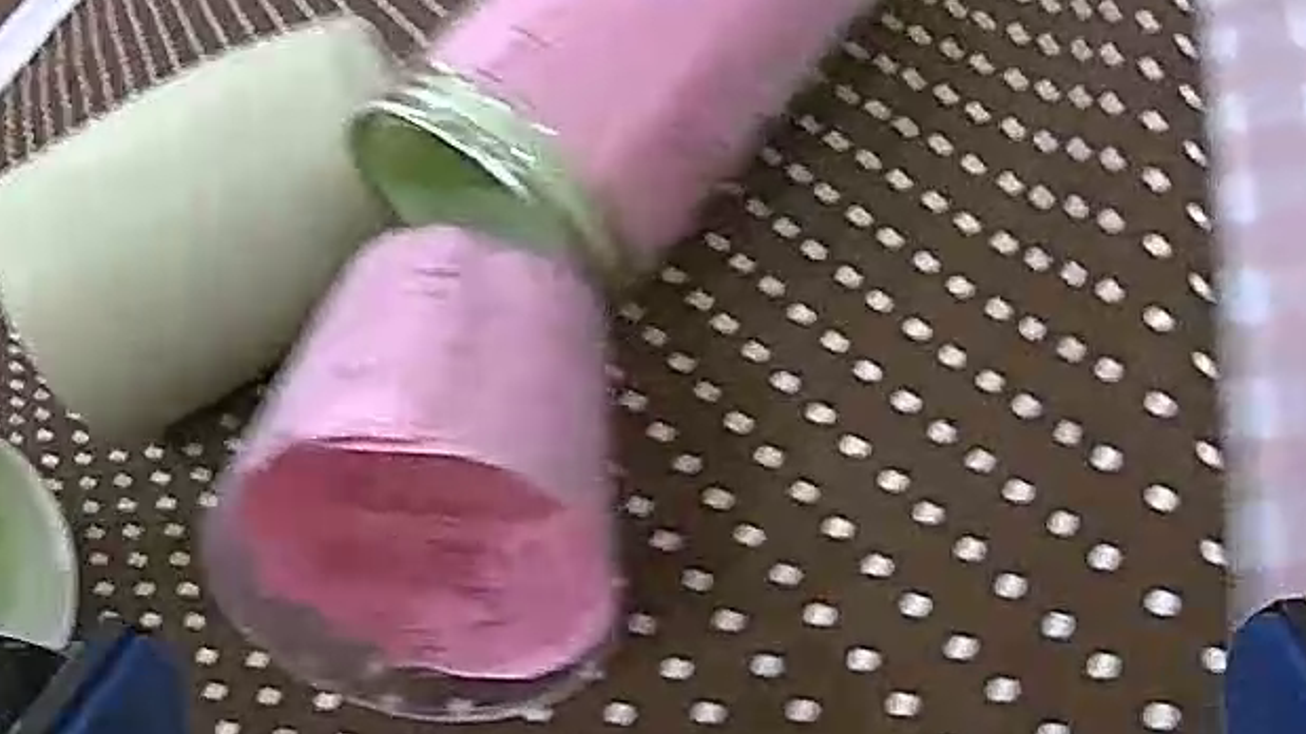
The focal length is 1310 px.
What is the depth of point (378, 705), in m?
0.227
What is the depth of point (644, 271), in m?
0.260
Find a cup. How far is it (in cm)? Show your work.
Pixel: (408, 530)
Opposite edges: (261, 412), (611, 529)
Apparent span = sqrt((611 - 261)^2 + (529 - 412)^2) = 369 px
Actual span ≈ 5.6 cm
Distance = focal length * actual span / apparent span = 1310 * 5.6 / 369 = 19.9 cm
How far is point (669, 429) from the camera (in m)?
0.251
